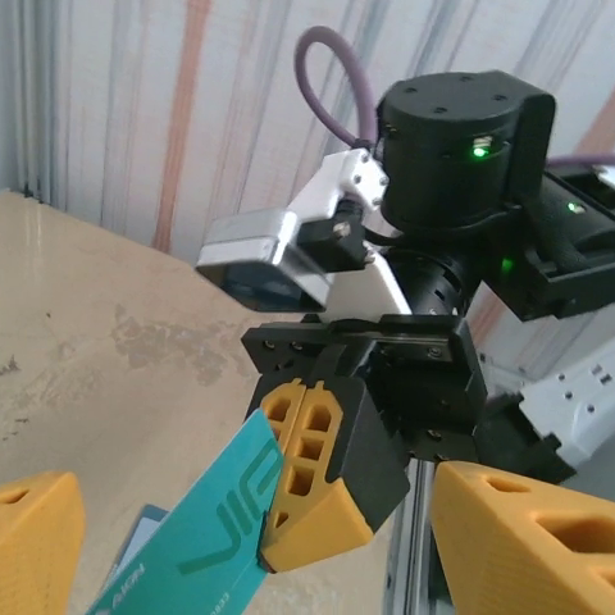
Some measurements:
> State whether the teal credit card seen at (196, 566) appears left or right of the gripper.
left
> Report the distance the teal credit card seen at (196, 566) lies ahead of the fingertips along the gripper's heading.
33 millimeters
